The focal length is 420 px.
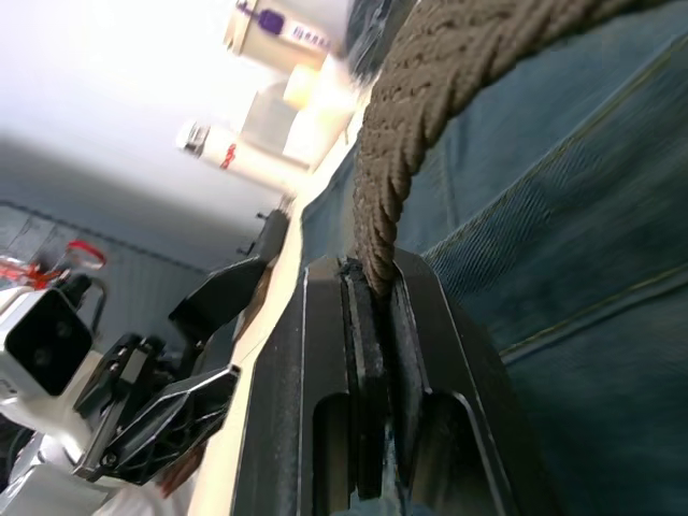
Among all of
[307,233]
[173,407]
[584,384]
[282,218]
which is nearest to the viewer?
[584,384]

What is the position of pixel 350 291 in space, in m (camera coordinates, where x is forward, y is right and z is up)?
(0.073, 0.001, -0.007)

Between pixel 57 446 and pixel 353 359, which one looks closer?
pixel 353 359

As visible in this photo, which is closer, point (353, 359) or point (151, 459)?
point (353, 359)

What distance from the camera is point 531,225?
0.160 m

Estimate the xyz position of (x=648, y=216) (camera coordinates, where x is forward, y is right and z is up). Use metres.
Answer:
(0.118, 0.087, 0.011)

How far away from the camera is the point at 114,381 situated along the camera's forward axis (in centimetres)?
19.0

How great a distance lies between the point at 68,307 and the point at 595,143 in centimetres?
25.2

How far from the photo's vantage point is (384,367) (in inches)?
2.41

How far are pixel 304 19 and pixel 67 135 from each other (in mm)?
626

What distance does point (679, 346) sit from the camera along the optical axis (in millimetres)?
100

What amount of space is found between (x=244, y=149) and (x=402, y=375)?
2.484 ft

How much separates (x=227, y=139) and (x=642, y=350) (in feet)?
2.449

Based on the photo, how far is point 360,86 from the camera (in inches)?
24.71

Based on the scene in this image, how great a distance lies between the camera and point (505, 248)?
6.60 inches

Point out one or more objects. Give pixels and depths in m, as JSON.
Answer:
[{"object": "woven strap", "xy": [430, 130], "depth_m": 0.064}]

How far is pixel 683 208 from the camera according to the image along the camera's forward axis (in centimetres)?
11.0

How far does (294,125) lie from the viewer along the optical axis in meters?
0.735
